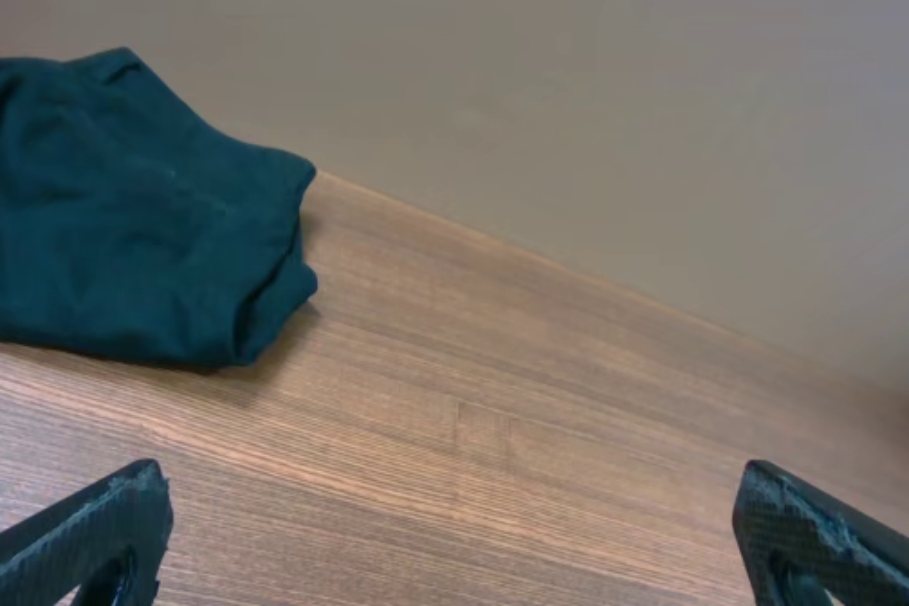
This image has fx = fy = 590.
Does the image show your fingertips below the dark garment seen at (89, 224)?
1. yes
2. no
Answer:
1.
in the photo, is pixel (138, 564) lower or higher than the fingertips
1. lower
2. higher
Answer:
1.
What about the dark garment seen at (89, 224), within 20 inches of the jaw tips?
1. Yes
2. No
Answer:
1.
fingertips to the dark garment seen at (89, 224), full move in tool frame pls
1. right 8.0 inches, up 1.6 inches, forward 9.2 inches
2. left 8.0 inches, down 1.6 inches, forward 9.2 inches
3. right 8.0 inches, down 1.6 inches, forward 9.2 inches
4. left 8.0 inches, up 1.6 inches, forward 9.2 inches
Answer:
2.
